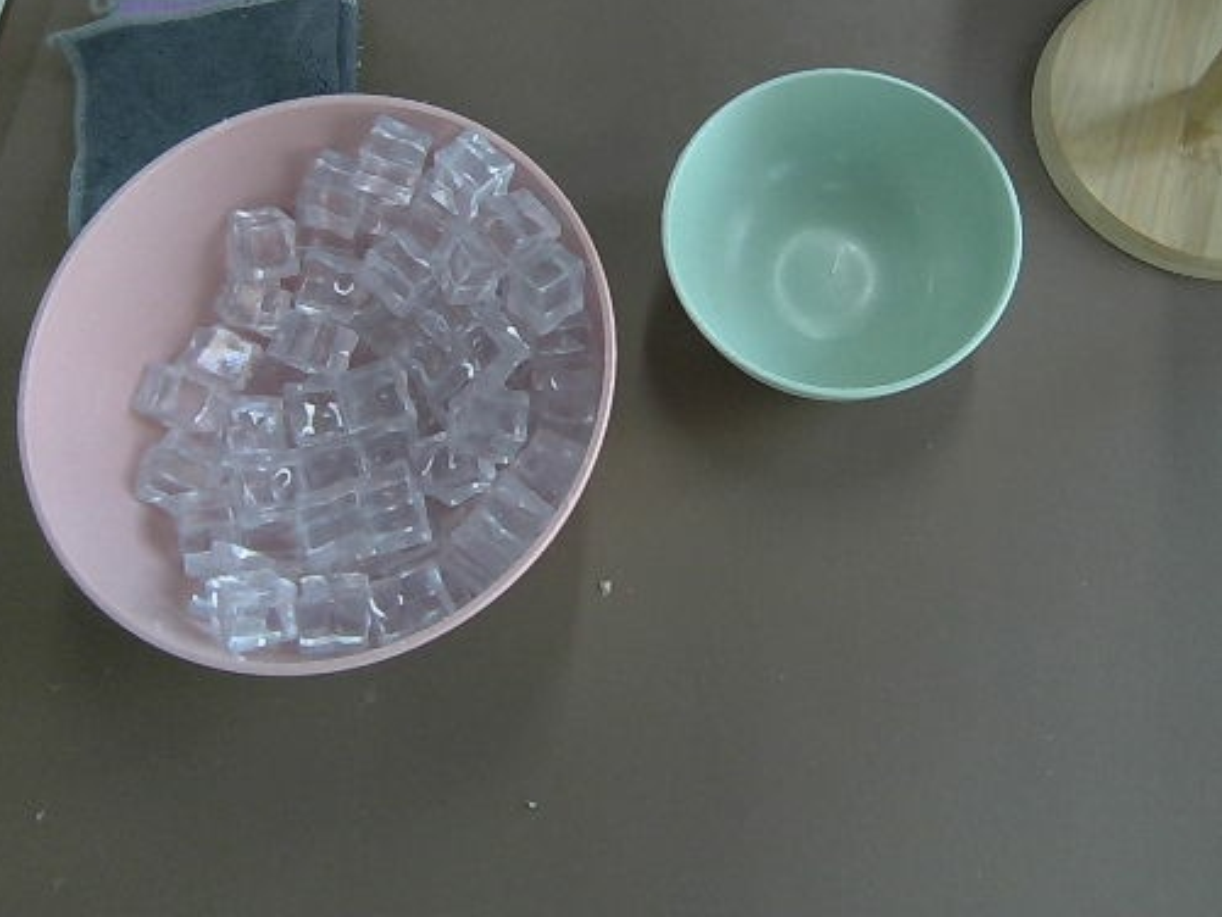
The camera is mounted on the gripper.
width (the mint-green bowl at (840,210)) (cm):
13.5
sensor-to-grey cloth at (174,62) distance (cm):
51.3
